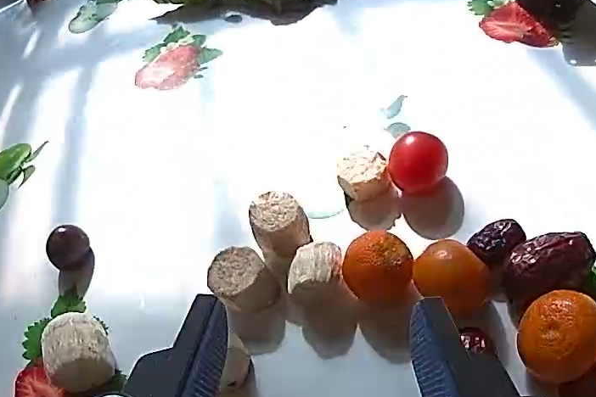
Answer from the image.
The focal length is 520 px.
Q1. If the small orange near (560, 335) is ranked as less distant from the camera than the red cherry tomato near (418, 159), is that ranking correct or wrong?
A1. Correct.

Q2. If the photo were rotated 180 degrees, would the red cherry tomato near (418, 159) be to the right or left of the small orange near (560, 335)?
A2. Right.

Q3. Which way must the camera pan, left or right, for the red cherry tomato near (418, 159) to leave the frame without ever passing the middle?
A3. Left.

